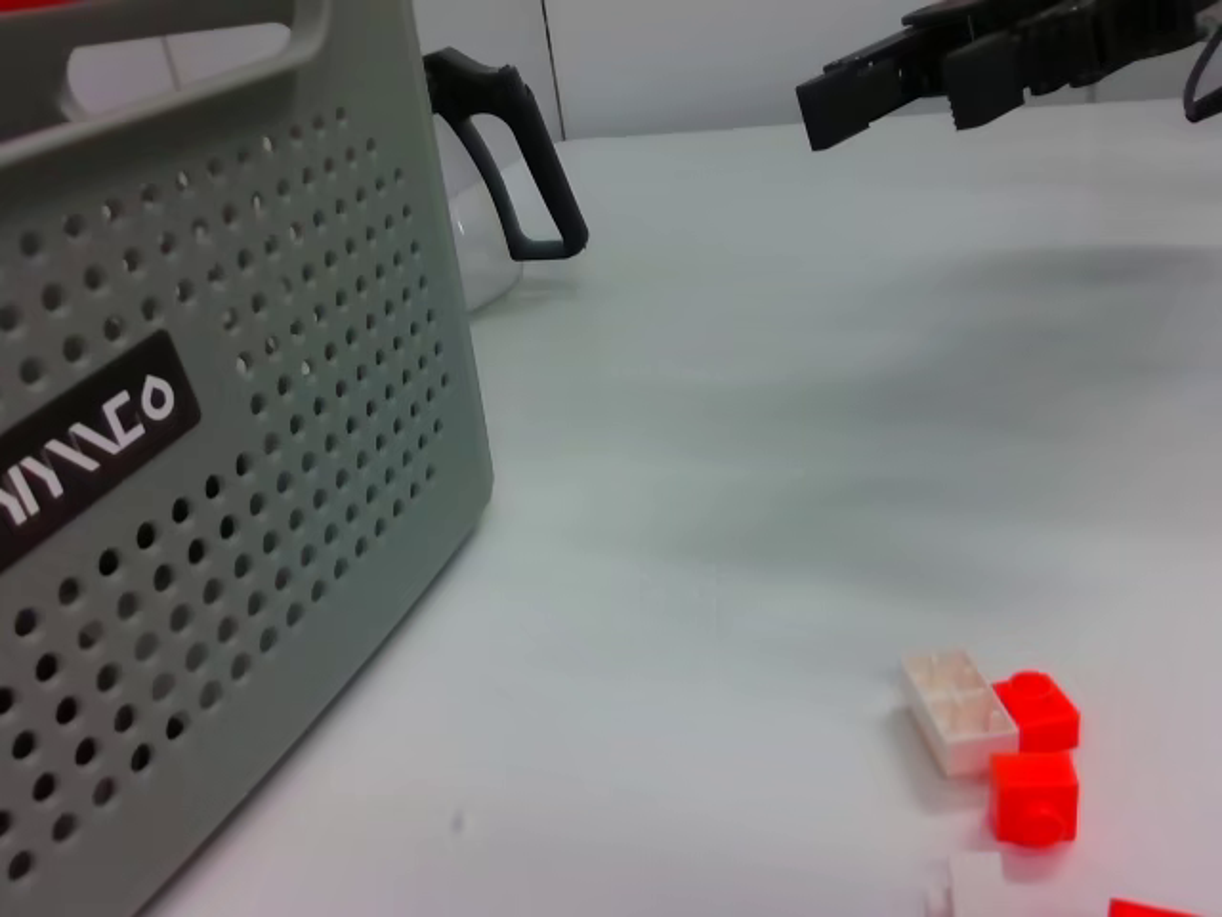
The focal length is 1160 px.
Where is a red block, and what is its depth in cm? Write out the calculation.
Position in the image: (1033, 788)
Opposite edges: (1033, 753), (1033, 847)
Size in pixels = 847 - 753 = 94 px
Physical size ~ 1.8 cm
Depth = focal length * physical size / size in pixels = 1160 * 1.8 / 94 = 22.2 cm
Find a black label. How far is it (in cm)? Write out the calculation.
Position in the image: (69, 453)
Opposite edges: (47, 404), (110, 488)
Size in pixels = sqrt((110 - 47)**2 + (488 - 404)**2) = 105 px
Physical size ~ 2.1 cm
Depth = focal length * physical size / size in pixels = 1160 * 2.1 / 105 = 23.2 cm
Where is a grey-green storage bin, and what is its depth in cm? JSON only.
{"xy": [243, 444], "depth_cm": 26.1}
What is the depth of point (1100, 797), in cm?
24.6
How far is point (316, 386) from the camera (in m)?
0.284
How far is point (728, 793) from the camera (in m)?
0.262
